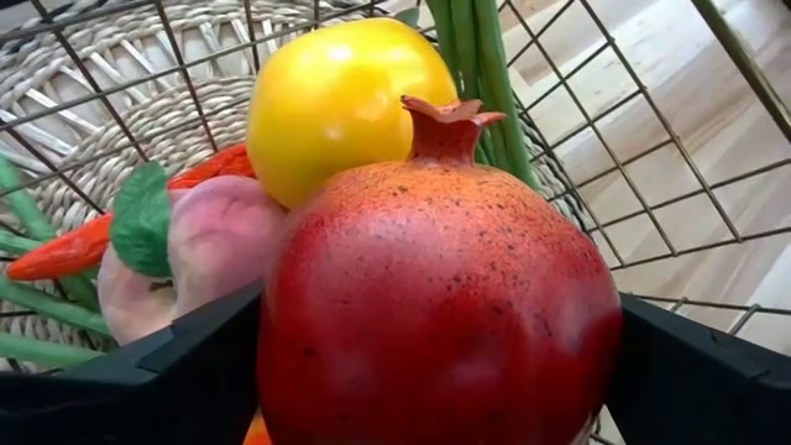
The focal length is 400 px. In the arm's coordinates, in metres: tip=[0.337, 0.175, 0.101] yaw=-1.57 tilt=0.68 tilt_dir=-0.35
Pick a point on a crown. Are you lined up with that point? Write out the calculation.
Crown: at (446, 124)
Spot straight below the gripper: (435, 295)
Offset right in the picture ≈ -0.009 m (as if seen from straight overhead; perspective puts the point's pixel right of the landing spot)
Offset up in the picture ≈ 0.032 m
Picture right, in the arm's axes = (cos(yaw), sin(yaw)) = (cos(-1.57), sin(-1.57)) = (0.001, -1.000)
Picture up, in the arm's axes = (-sin(yaw), cos(yaw)) = (1.000, 0.001)
Move = offset right × picture right + offset up × picture up = -0.009 × (0.001, -1.000) + 0.032 × (1.000, 0.001) = (0.032, 0.009) m
Target = tip + move = (0.337, 0.175) + (0.032, 0.009) = (0.369, 0.184) m
Distance to move = √(0.032² + 0.009²) = 0.033 m
Lined up (within 0.02 m)? 0.033 ≥ 0.02, so no
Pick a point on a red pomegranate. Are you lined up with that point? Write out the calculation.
Red pomegranate: at (431, 297)
Spot straight below the gripper: (435, 295)
Offset right in the picture ≈ -0.017 m
Offset up in the picture ≈ -0.005 m
Picture right, in the arm's axes = (cos(yaw), sin(yaw)) = (cos(-1.57), sin(-1.57)) = (0.001, -1.000)
Picture up, in the arm's axes = (-sin(yaw), cos(yaw)) = (1.000, 0.001)
Move = offset right × picture right + offset up × picture up = -0.017 × (0.001, -1.000) + (-0.005) × (1.000, 0.001) = (-0.005, 0.017) m
Target = tip + move = (0.337, 0.175) + (-0.005, 0.017) = (0.332, 0.192) m
Distance to move = √((-0.005)² + 0.017²) = 0.018 m
Lined up (within 0.02 m)? 0.018 < 0.02, so yes
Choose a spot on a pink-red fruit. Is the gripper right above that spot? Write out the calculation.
Pink-red fruit: at (223, 241)
Spot straight below the gripper: (435, 295)
Offset right in the picture ≈ -0.060 m
Offset up in the picture ≈ 0.017 m
Picture right, in the arm's axes = (cos(yaw), sin(yaw)) = (cos(-1.57), sin(-1.57)) = (0.001, -1.000)
Picture up, in the arm's axes = (-sin(yaw), cos(yaw)) = (1.000, 0.001)
Move = offset right × picture right + offset up × picture up = -0.060 × (0.001, -1.000) + 0.017 × (1.000, 0.001) = (0.017, 0.060) m
Target = tip + move = (0.337, 0.175) + (0.017, 0.060) = (0.354, 0.235) m
Distance to move = √(0.017² + 0.060²) = 0.062 m
Lined up (within 0.02 m)? 0.062 ≥ 0.02, so no
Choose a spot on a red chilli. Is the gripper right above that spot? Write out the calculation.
Red chilli: at (74, 247)
Spot straight below the gripper: (435, 295)
Offset right in the picture ≈ -0.124 m
Offset up in the picture ≈ 0.023 m
Picture right, in the arm's axes = (cos(yaw), sin(yaw)) = (cos(-1.57), sin(-1.57)) = (0.001, -1.000)
Picture up, in the arm's axes = (-sin(yaw), cos(yaw)) = (1.000, 0.001)
Move = offset right × picture right + offset up × picture up = -0.124 × (0.001, -1.000) + 0.023 × (1.000, 0.001) = (0.023, 0.124) m
Target = tip + move = (0.337, 0.175) + (0.023, 0.124) = (0.360, 0.299) m
Distance to move = √(0.023² + 0.124²) = 0.126 m
Lined up (within 0.02 m)? 0.126 ≥ 0.02, so no
